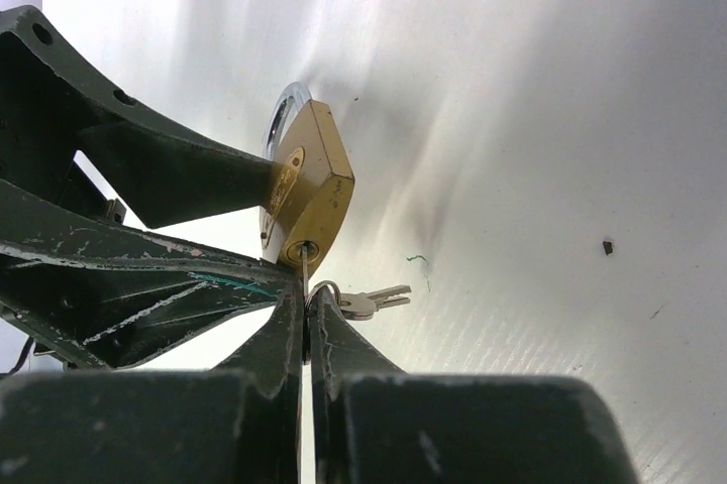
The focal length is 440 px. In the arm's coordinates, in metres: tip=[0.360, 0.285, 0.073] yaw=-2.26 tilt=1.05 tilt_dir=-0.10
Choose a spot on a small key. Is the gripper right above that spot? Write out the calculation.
Small key: pixel (360, 305)
Going straight down, the gripper lands at: (410, 272)
Offset right in the image ≈ 0.007 m (as if seen from straight overhead; perspective puts the point's pixel left of the landing spot)
Offset up in the image ≈ -0.006 m
Image right, in the arm's axes = (cos(yaw), sin(yaw)) = (cos(-2.26), sin(-2.26)) = (-0.636, -0.772)
Image up, in the arm's axes = (-sin(yaw), cos(yaw)) = (0.772, -0.636)
Move = offset right · image right + offset up · image up = 0.007 · (-0.636, -0.772) + (-0.006) · (0.772, -0.636) = (-0.009, -0.002) m
Goal = tip + move = (0.360, 0.285) + (-0.009, -0.002) = (0.351, 0.283) m
Length of the move = √((-0.009)² + (-0.002)²) = 0.009 m
Lined up (within 0.02 m)? 0.009 < 0.02, so yes
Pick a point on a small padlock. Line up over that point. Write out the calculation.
Small padlock: pixel (307, 202)
Going straight down, the gripper lands at: (410, 272)
Offset right in the image ≈ -0.001 m
Offset up in the image ≈ 0.031 m
Image right, in the arm's axes = (cos(yaw), sin(yaw)) = (cos(-2.26), sin(-2.26)) = (-0.636, -0.772)
Image up, in the arm's axes = (-sin(yaw), cos(yaw)) = (0.772, -0.636)
Move = offset right · image right + offset up · image up = -0.001 · (-0.636, -0.772) + 0.031 · (0.772, -0.636) = (0.025, -0.019) m
Goal = tip + move = (0.360, 0.285) + (0.025, -0.019) = (0.385, 0.266) m
Length of the move = √(0.025² + (-0.019)²) = 0.031 m
Already lined up (within 0.02 m)? 0.031 ≥ 0.02, so no
